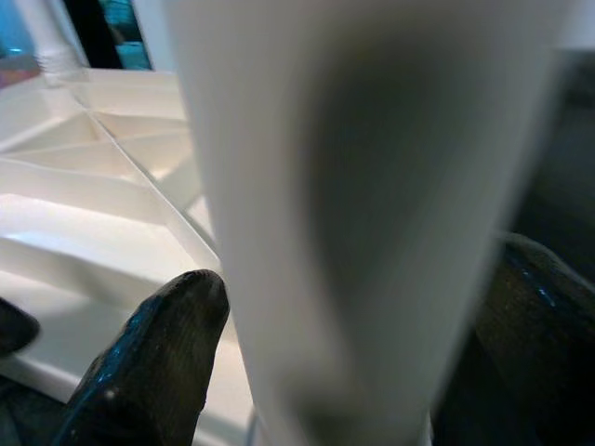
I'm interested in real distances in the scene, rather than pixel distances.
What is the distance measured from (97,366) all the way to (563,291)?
0.273 ft

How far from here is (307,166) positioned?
6.7 cm

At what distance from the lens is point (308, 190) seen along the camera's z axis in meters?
0.067

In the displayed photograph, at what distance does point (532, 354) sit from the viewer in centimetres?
7.0

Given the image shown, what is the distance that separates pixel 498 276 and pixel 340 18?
59 mm

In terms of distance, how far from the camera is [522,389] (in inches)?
3.01

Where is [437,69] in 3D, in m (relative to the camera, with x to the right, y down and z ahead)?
(0.022, -0.023, 0.059)

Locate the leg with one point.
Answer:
[372,185]

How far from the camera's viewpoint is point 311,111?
0.216 feet

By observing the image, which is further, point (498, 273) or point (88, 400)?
point (498, 273)

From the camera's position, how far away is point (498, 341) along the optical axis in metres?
0.079

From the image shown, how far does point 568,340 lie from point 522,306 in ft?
0.033

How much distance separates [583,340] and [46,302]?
21.7 cm

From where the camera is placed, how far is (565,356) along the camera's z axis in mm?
62

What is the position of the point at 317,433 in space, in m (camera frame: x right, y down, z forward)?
(0.004, 0.043, 0.076)

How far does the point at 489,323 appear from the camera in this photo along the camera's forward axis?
0.079 meters
